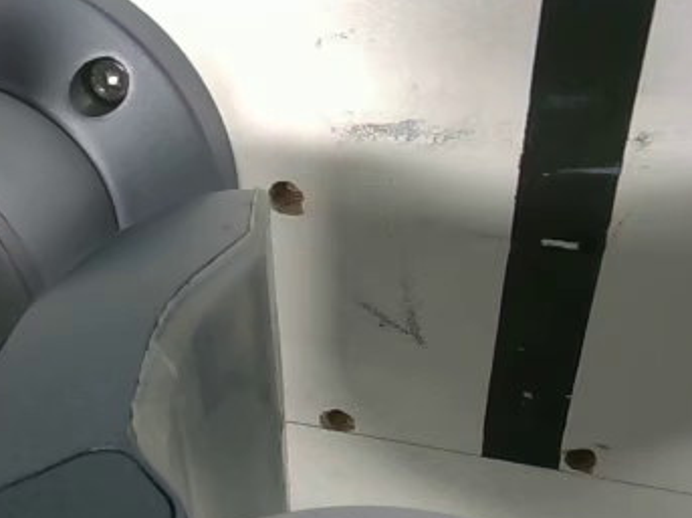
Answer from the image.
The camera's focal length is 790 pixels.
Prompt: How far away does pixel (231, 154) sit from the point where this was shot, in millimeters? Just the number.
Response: 182

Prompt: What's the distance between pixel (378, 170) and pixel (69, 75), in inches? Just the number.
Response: 2.8

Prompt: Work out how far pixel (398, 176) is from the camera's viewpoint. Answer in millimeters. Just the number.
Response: 179

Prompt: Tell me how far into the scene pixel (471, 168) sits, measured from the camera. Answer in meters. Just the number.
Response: 0.175

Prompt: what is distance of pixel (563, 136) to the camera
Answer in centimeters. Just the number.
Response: 16.8

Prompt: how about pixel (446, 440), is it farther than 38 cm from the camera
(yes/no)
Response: No.

